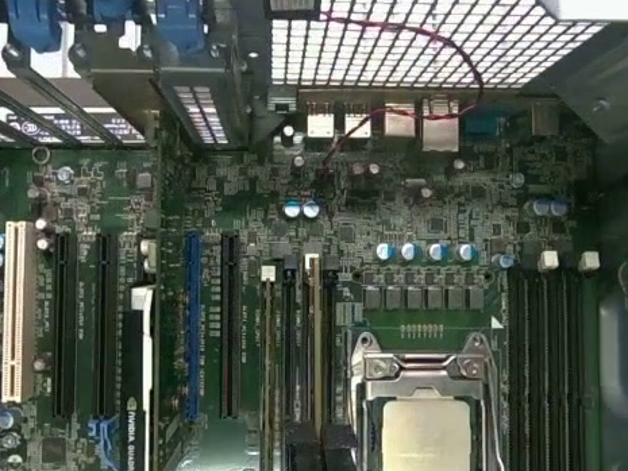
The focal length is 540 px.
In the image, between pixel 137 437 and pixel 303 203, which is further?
pixel 303 203

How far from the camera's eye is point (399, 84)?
9.30 inches

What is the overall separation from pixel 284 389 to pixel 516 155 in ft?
0.549

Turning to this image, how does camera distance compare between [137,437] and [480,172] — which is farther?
[480,172]

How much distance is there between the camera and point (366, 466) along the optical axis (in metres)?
0.258

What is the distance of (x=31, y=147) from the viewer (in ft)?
0.847

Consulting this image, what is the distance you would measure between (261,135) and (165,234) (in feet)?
0.301

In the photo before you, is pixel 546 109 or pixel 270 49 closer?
pixel 270 49

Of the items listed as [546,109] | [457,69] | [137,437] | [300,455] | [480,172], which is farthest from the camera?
[480,172]

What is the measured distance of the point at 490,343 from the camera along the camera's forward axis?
27.3 centimetres

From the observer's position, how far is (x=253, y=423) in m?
0.261

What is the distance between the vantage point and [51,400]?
0.810 ft

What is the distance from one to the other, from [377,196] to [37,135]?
6.44 inches

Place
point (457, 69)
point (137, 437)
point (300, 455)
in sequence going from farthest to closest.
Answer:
point (457, 69) → point (137, 437) → point (300, 455)

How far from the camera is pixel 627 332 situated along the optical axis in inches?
10.39

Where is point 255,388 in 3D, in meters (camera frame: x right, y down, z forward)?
(-0.029, 0.075, 0.262)

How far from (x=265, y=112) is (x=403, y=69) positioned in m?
0.074

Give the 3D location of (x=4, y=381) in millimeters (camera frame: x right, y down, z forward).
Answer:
(-144, 68, 239)

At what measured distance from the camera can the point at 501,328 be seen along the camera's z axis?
0.274m

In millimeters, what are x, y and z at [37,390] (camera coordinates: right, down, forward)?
(-136, 77, 254)

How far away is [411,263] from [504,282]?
0.160 feet

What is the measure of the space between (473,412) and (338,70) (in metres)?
0.174

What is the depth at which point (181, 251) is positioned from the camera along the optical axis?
23.0 centimetres
